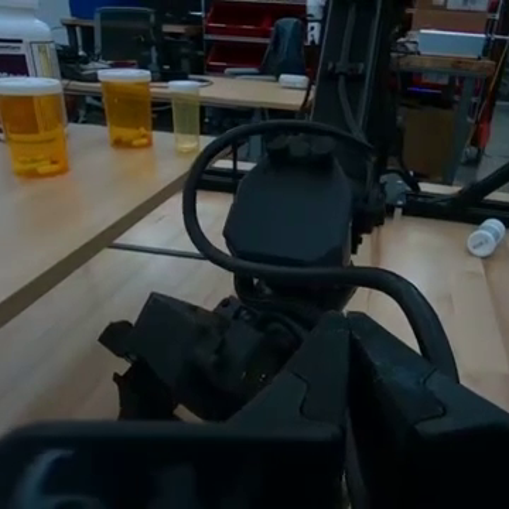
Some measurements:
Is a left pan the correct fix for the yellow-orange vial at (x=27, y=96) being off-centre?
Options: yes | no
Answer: yes
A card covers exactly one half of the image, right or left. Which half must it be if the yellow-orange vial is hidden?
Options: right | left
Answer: left
